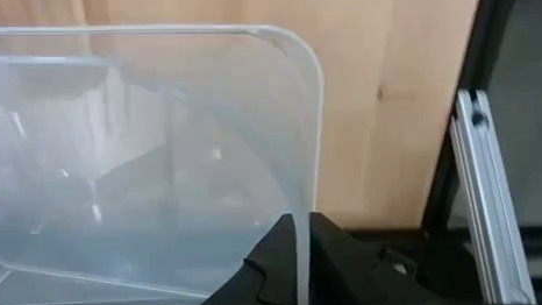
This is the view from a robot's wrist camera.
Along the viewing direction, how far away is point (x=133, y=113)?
8.4 inches.
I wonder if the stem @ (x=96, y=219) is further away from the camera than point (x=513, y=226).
The camera can't see the stem from here.
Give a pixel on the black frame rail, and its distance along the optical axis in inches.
(x=441, y=188), 10.8 inches
